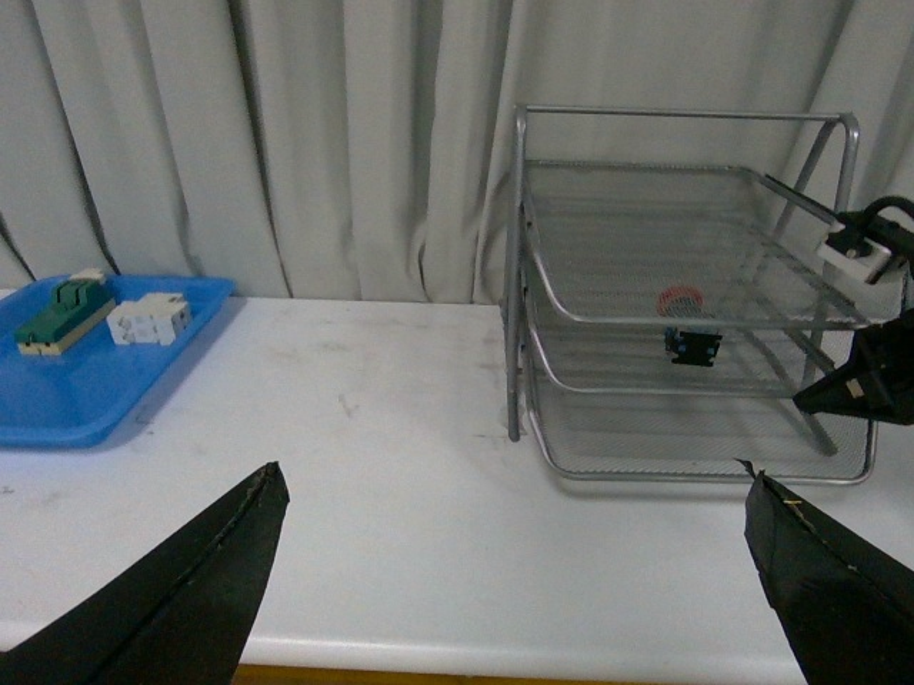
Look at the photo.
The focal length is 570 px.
Tell me the actual length of the green-and-white block at <60, 311>. (Unit: m) Digits only. Answer: 0.125
So which is further, the blue tray at <86, 386> or the button at <691, 343>? Answer: blue tray
What distance separates the button at <691, 343> from the rack at <571, 214> in m? Digits only. Answer: 0.234
